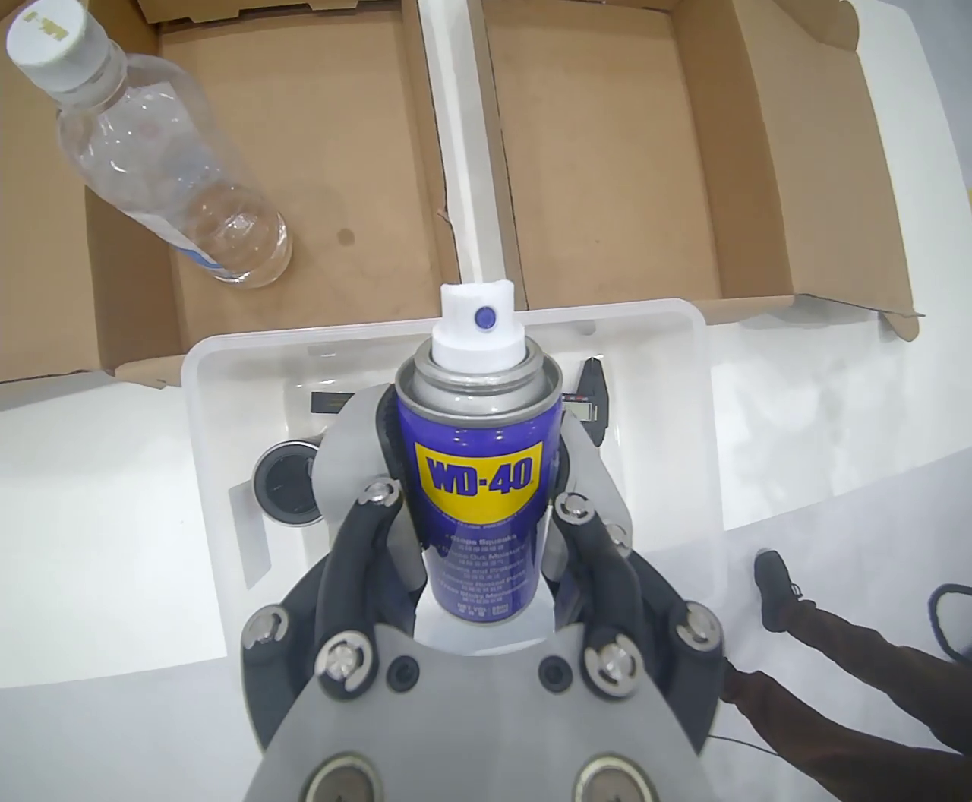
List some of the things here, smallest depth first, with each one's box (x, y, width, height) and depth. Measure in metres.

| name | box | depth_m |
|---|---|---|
| clear plastic bottle | [7, 0, 285, 287] | 0.129 |
| black round container | [252, 440, 70, 86] | 0.212 |
| white plastic bin | [182, 300, 543, 354] | 0.263 |
| cardboard box | [0, 0, 459, 384] | 0.275 |
| black digital caliper | [311, 357, 298, 90] | 0.294 |
| cardboard box | [469, 0, 449, 339] | 0.298 |

